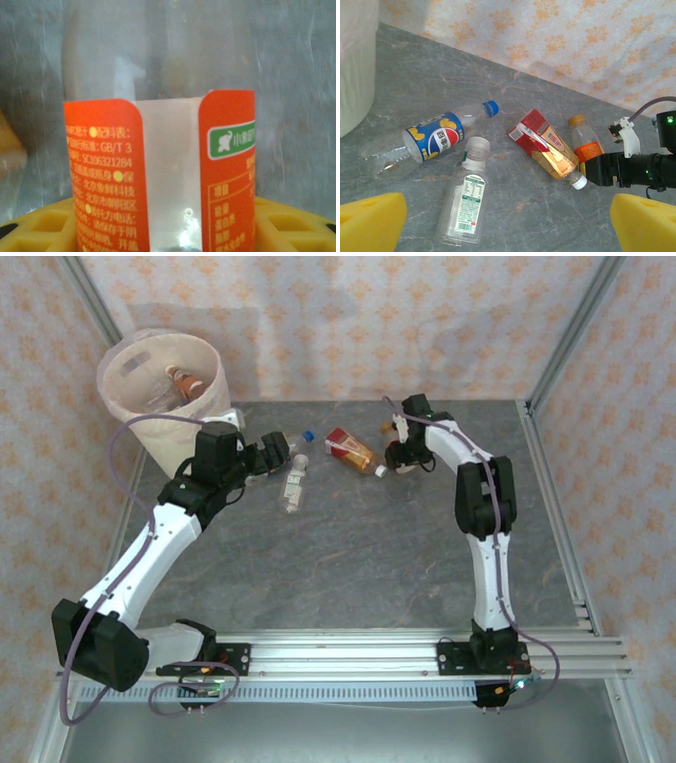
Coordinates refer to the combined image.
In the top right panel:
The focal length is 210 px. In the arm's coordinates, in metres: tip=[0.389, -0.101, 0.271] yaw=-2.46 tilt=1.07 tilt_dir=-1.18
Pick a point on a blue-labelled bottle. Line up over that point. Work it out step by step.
Blue-labelled bottle: pixel (434, 137)
Spot straight below the gripper: (424, 235)
Offset right in the picture ≈ -0.019 m, after correcting for the viewing angle (in raw pixels, the point is right of the landing spot)
Offset up in the picture ≈ 0.123 m
Picture right, in the arm's axes = (cos(yaw), sin(yaw)) = (cos(-2.46), sin(-2.46)) = (-0.777, -0.630)
Picture up, in the arm's axes = (-sin(yaw), cos(yaw)) = (0.630, -0.777)
Move = offset right · picture right + offset up · picture up = -0.019 · (-0.777, -0.630) + 0.123 · (0.630, -0.777) = (0.092, -0.084) m
Goal = tip + move = (0.389, -0.101) + (0.092, -0.084) = (0.481, -0.185) m
Distance to move = √(0.092² + (-0.084)²) = 0.125 m
Lined up before moving (within 0.02 m)? 0.125 ≥ 0.02, so no
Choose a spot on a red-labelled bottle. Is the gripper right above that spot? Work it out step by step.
Red-labelled bottle: pixel (548, 152)
Spot straight below the gripper: (424, 235)
Offset right in the picture ≈ 0.187 m
Offset up in the picture ≈ 0.141 m
Picture right, in the arm's axes = (cos(yaw), sin(yaw)) = (cos(-2.46), sin(-2.46)) = (-0.777, -0.630)
Picture up, in the arm's axes = (-sin(yaw), cos(yaw)) = (0.630, -0.777)
Move = offset right · picture right + offset up · picture up = 0.187 · (-0.777, -0.630) + 0.141 · (0.630, -0.777) = (-0.056, -0.227) m
Goal = tip + move = (0.389, -0.101) + (-0.056, -0.227) = (0.333, -0.328) m
Distance to move = √((-0.056)² + (-0.227)²) = 0.234 m
Lined up (within 0.02 m)? 0.234 ≥ 0.02, so no
